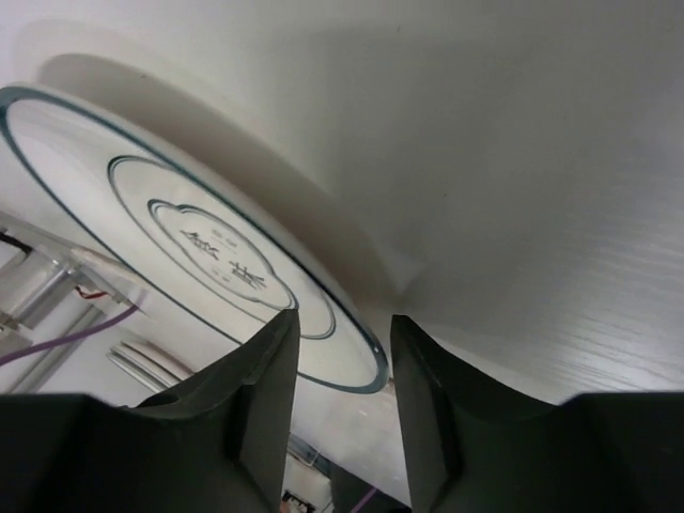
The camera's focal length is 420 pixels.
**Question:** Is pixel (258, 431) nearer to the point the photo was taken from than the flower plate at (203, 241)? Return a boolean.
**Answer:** true

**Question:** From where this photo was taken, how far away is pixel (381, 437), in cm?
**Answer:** Roughly 33.6cm from the viewpoint.

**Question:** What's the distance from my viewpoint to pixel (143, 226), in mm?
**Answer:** It's roughly 201mm from the lens.

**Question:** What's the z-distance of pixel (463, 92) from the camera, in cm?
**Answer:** Pixel (463, 92) sits about 6.5cm away.

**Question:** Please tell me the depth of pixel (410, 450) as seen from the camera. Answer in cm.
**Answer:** 10.2cm from the camera.

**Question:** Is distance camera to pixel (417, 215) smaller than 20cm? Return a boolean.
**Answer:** true

